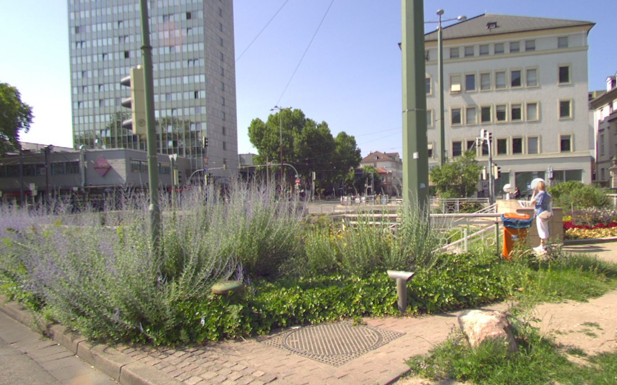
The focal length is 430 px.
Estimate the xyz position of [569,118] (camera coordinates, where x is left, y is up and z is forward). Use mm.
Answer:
(-28396, 7808, 45796)

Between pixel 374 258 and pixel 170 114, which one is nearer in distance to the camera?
pixel 374 258

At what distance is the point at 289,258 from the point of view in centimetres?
662

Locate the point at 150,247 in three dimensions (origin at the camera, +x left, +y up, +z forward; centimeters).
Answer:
(182, -61, 508)

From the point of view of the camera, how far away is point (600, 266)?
655 cm

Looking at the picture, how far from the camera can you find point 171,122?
7907 centimetres

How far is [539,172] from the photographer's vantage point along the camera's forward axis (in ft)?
152

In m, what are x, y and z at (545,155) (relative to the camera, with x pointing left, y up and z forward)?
(-26.07, 3.97, 46.35)

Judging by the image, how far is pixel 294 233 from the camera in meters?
6.59

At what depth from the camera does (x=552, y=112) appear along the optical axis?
152 ft

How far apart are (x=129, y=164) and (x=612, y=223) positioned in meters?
62.2

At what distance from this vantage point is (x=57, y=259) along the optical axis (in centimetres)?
531

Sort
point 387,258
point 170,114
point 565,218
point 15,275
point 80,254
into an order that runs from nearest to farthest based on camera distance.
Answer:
point 80,254 < point 387,258 < point 15,275 < point 565,218 < point 170,114

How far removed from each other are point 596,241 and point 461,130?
131 ft

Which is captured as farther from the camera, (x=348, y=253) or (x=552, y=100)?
(x=552, y=100)

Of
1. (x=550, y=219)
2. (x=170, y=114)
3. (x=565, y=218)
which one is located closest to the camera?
(x=550, y=219)

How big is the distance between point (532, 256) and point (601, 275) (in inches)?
39.4

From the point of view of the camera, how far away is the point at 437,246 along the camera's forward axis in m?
5.76

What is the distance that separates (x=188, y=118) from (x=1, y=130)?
2744 cm

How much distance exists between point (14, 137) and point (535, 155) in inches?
2701

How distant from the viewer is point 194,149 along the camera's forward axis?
257 ft

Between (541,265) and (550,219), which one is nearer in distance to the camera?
(541,265)

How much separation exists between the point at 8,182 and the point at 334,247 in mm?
76220
